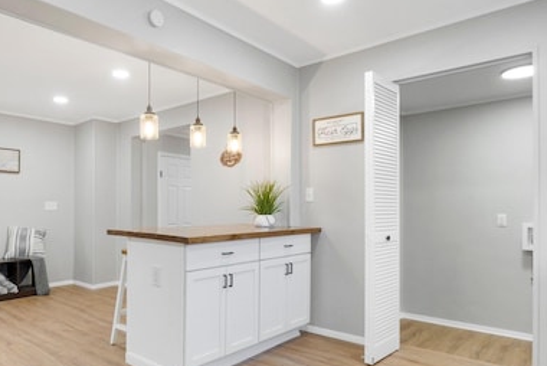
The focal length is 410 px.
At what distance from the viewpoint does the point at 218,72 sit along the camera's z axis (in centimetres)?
310

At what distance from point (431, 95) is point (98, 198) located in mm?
4404

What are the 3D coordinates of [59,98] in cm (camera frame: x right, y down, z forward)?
(-259, -102, 465)

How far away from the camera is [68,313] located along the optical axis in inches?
162

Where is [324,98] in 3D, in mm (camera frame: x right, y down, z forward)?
(429, -747, 3832)

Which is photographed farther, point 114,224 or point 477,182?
point 114,224

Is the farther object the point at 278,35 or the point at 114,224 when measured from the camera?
the point at 114,224

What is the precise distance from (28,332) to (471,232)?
175 inches

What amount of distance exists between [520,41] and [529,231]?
6.30ft

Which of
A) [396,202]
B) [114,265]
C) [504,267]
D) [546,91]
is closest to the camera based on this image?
[546,91]

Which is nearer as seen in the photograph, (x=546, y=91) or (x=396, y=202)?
(x=546, y=91)

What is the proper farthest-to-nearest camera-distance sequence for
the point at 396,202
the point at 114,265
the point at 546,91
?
1. the point at 114,265
2. the point at 396,202
3. the point at 546,91

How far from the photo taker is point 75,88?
4.30 meters

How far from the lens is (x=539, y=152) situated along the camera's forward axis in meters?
2.89

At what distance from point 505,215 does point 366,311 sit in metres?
2.06

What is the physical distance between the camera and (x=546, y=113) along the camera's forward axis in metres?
2.88

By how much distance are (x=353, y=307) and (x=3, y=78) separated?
401 cm

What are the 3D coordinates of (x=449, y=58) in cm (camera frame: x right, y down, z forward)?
(125, -89, 325)

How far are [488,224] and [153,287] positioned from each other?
3385 mm

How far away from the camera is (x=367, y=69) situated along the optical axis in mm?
3587

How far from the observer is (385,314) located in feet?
10.5

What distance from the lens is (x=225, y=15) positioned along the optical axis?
116 inches

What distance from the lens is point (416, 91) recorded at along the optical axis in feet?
13.0
